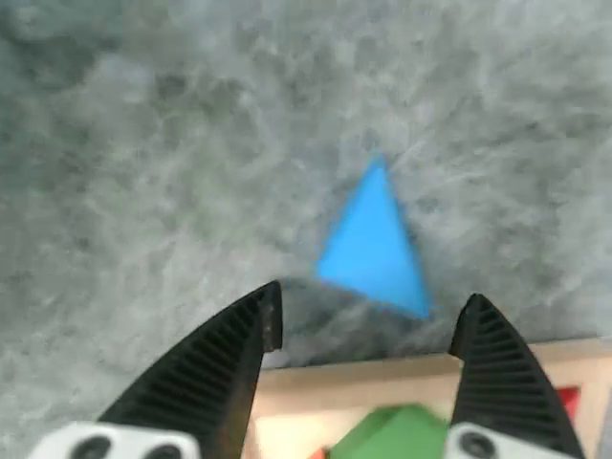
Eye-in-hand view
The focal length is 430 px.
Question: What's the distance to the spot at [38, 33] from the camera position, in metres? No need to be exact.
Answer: 0.10 metres

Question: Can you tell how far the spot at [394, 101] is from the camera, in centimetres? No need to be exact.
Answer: 11 centimetres

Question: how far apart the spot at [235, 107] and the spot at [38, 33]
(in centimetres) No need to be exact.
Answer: 5 centimetres

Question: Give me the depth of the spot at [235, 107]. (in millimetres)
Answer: 104 millimetres

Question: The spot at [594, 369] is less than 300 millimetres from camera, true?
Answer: Yes

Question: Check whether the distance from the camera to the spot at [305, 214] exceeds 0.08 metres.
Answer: Yes

